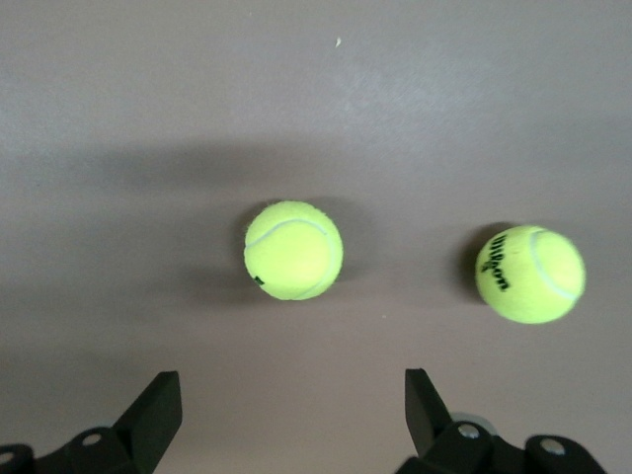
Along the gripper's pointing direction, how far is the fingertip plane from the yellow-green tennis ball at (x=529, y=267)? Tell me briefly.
8.4 cm from the fingertips.
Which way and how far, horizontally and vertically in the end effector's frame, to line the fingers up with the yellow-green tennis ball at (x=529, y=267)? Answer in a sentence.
Move the gripper 14.8 cm to the right and 3.2 cm up.
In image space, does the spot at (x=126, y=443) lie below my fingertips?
Yes.
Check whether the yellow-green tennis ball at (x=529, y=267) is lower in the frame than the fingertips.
No.
